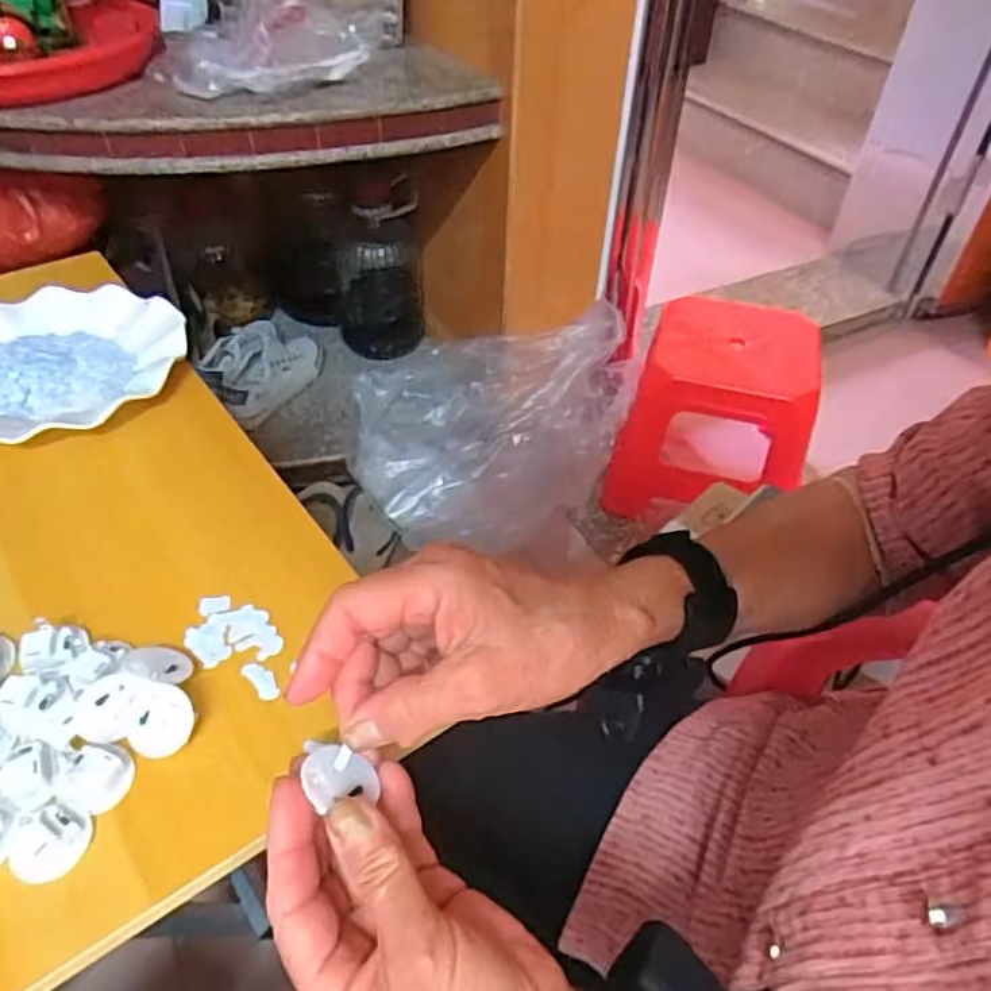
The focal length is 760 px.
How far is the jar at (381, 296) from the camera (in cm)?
142.3
